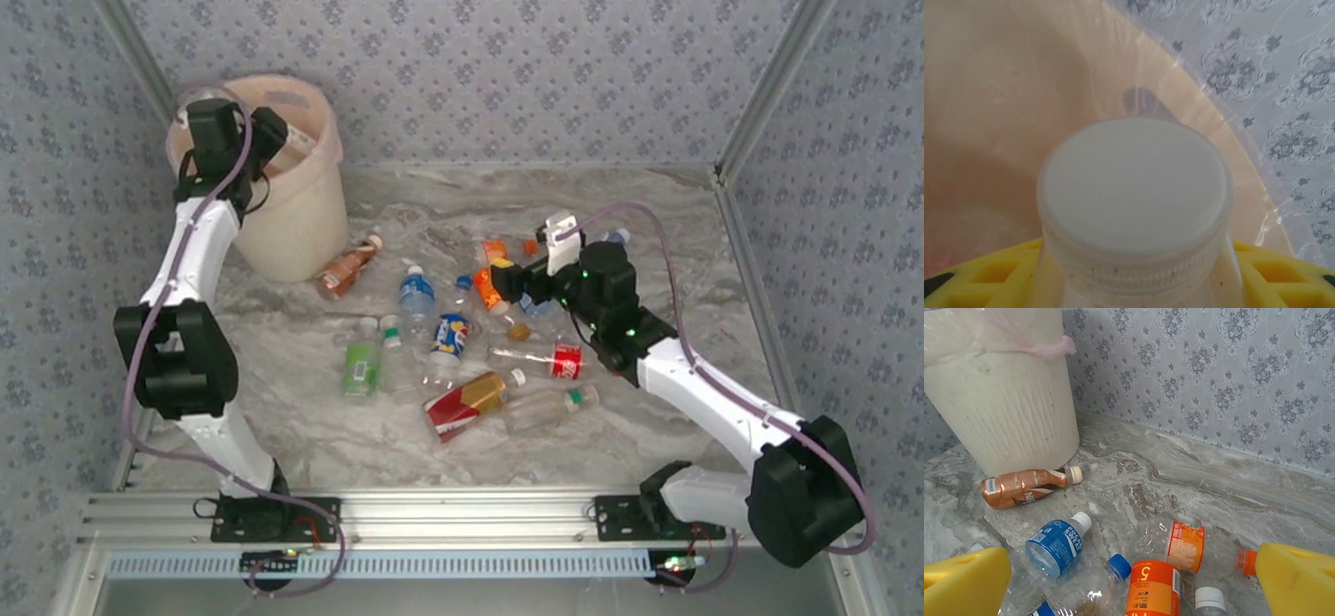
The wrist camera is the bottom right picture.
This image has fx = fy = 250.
Depth aside, aligning with the orange-labelled bottle at (1155,590) needs a move of 1.0 in to the right and 6.2 in down.
The distance from the fingertips to the bin at (1002,404) is 14.0 in.
The gripper's remaining advance to be level with the brown bottle at (1021,488) is 11.3 in.
In the gripper's forward direction, the gap from the tips to the blue-labelled bottle at (1055,546) measures 6.4 in.
To be in line with the brown bottle at (1021,488), the fingertips should slide 7.1 in to the left.
Taken left-right from the claw, the blue-labelled bottle at (1055,546) is located 3.6 in to the left.
Looking down the gripper's axis, the fingertips are behind the orange-labelled bottle at (1155,590) by 4.2 in.
